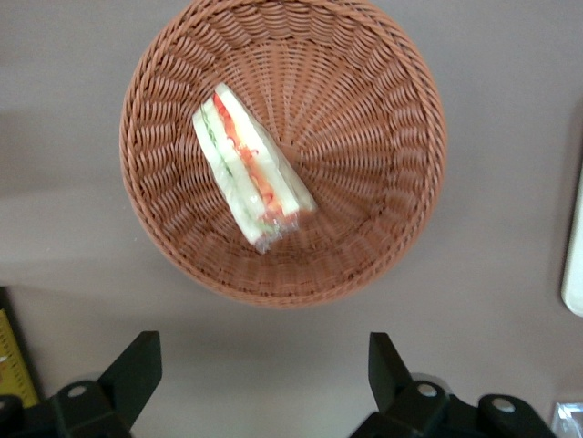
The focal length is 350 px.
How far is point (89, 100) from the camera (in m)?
0.352
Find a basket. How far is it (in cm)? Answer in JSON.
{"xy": [392, 210], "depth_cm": 35.5}
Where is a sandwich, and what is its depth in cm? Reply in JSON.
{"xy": [250, 169], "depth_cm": 27.4}
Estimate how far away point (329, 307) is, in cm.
43.2
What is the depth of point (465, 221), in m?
0.393
